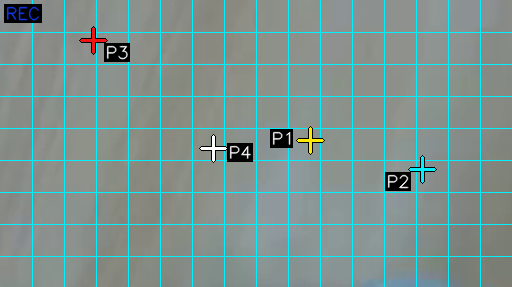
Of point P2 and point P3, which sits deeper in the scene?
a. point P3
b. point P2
a. point P3

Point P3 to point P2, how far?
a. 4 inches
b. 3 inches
a. 4 inches

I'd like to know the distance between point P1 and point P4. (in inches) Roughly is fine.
1 inch

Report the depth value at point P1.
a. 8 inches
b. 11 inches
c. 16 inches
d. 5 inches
a. 8 inches

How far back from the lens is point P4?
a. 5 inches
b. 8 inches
b. 8 inches

